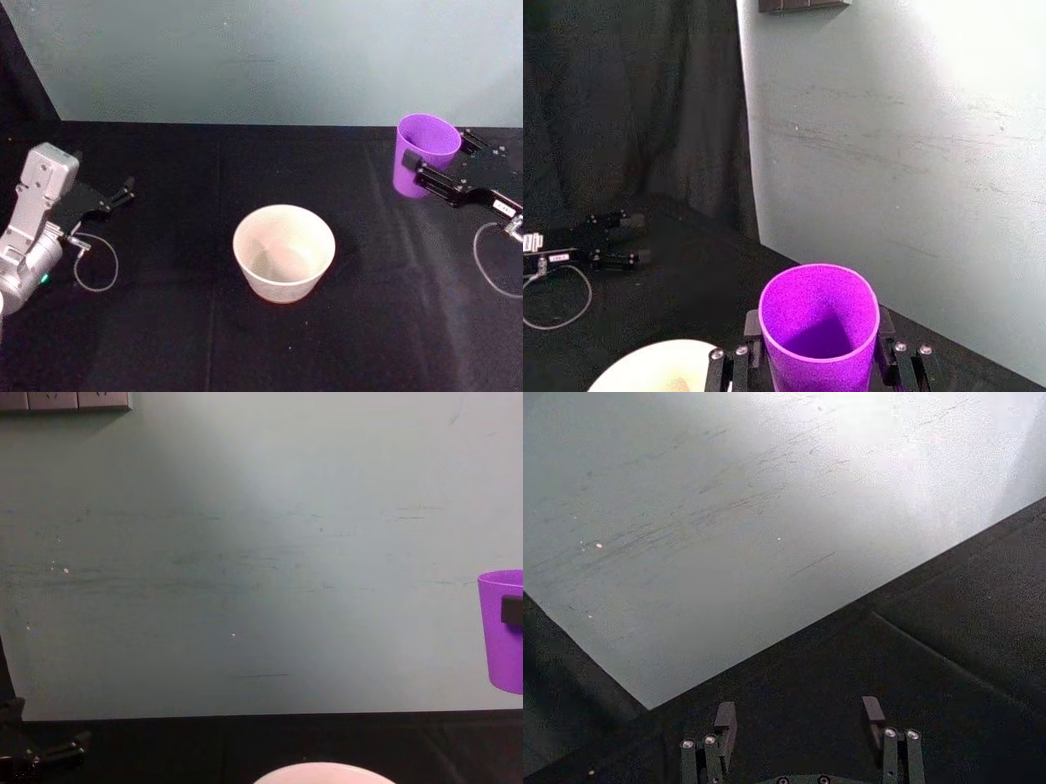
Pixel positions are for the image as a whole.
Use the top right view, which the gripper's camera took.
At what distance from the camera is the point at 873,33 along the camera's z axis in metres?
0.737

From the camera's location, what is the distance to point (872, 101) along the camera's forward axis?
30.55 inches

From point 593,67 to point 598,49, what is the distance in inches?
1.76

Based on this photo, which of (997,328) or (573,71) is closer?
(997,328)

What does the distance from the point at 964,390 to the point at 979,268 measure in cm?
36.7

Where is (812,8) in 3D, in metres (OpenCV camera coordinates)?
(0.067, -0.437, 0.813)

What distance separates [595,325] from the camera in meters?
0.502

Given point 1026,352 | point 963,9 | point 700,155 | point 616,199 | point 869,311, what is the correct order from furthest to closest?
point 700,155 → point 616,199 → point 1026,352 → point 963,9 → point 869,311

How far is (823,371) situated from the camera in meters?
0.128

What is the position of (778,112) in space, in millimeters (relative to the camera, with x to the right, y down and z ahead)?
(-17, -234, 987)

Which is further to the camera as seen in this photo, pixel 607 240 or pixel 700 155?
pixel 700 155

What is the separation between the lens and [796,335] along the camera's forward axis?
17.1 centimetres

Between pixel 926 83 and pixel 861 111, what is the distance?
161 mm

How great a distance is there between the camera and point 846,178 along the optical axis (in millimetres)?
880

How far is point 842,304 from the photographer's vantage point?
0.536 feet

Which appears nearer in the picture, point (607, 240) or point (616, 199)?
point (607, 240)

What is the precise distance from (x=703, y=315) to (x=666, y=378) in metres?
0.159

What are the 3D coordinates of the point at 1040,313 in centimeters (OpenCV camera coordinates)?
(47.9, 22.0, 64.6)

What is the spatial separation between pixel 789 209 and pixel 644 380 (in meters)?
0.734

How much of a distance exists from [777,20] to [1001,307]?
0.845m

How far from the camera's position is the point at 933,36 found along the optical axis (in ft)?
2.151

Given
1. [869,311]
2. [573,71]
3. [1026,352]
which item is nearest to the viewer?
[869,311]

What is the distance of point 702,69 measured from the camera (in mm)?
962
